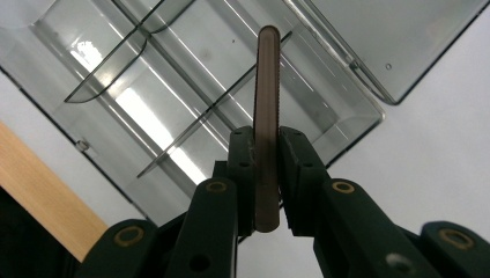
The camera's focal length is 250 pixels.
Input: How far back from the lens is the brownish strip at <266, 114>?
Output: Approximately 9.0 centimeters.
